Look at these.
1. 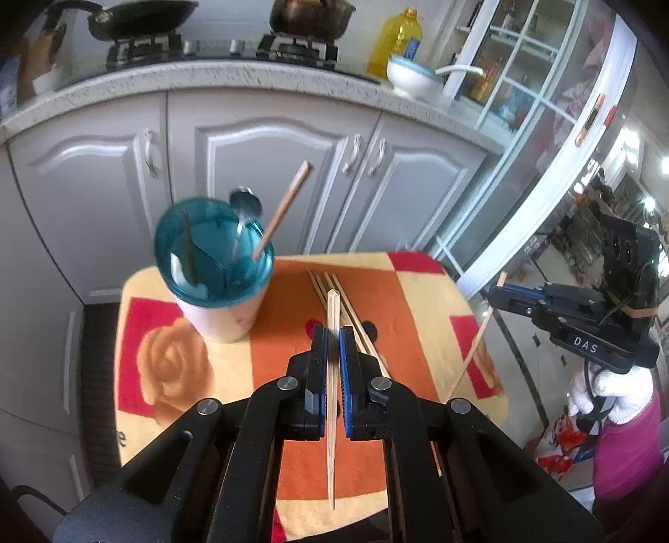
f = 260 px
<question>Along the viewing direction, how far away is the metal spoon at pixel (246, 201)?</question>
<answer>About 24.6 centimeters from the camera.</answer>
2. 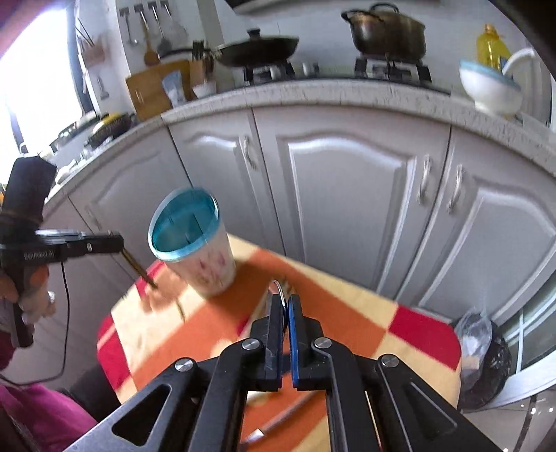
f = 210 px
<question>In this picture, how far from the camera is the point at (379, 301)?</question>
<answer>About 28.1 centimeters.</answer>
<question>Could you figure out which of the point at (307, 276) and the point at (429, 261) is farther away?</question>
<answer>the point at (429, 261)</answer>
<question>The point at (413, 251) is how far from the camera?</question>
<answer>Somewhere near 47.5 centimeters.</answer>
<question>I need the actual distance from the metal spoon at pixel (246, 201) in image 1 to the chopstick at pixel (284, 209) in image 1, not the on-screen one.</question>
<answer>About 4.5 centimeters.</answer>
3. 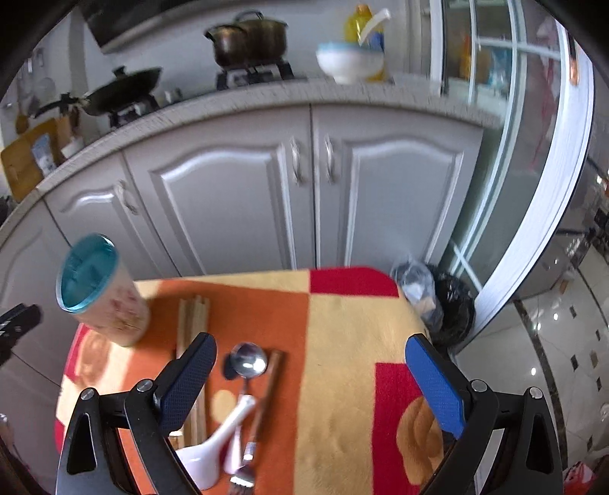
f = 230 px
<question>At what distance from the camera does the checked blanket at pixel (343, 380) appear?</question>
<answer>Roughly 24.3 centimeters.</answer>
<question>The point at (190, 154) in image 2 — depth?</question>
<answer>About 70.6 centimeters from the camera.</answer>
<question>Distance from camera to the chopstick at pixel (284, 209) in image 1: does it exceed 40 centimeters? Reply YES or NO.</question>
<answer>NO.</answer>
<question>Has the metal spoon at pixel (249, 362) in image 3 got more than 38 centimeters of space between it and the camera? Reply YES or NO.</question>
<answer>NO.</answer>
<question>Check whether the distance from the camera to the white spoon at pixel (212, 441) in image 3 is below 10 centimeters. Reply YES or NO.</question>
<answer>NO.</answer>
